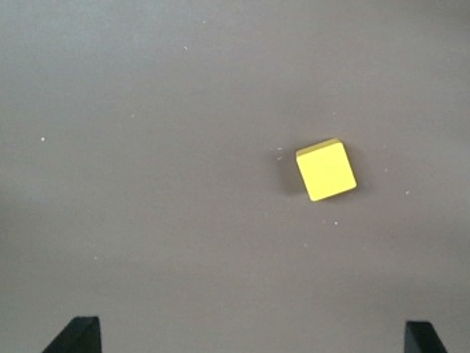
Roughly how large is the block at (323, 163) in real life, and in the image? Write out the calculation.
Physical span: about 5.7 cm
Edges: (317, 144), (335, 197)
Span in pixels = sqrt((335 - 317)^2 + (197 - 144)^2) = 56 px
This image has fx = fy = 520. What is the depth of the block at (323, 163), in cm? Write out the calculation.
Depth = focal length * physical span / span in pixels = 520 * 5.7 / 56 = 52.9 cm
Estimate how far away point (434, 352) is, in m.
0.126
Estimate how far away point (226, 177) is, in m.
0.580
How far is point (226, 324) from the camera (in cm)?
60.0
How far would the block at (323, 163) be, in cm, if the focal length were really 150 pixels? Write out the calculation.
Depth = focal length * physical span / span in pixels = 150 * 5.7 / 56 = 15.3 cm
